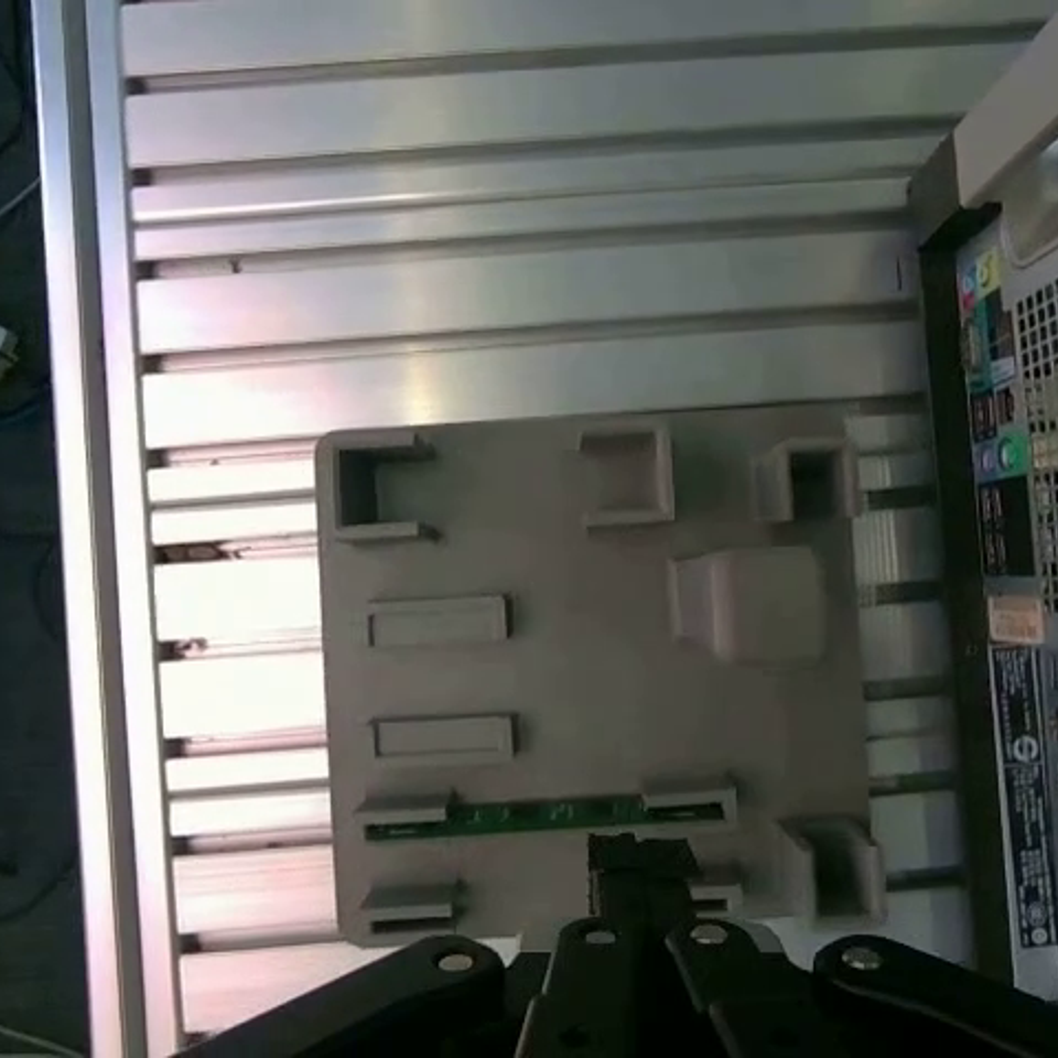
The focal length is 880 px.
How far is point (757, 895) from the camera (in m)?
0.350
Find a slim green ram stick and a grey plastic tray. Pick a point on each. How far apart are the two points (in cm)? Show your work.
Slim green ram stick: at (545, 814), depth ≈ 34.5 cm
Grey plastic tray: at (567, 673), depth ≈ 35.1 cm
Offset across the image ≈ 5.6 cm
Depth offset = 35.1 − 34.5 = 0.6 cm
Total distance = √(offset across the image² + depth offset²) = √(5.6² + 0.6²) = 5.6 cm
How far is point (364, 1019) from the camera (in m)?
0.092
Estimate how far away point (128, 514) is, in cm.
35.7
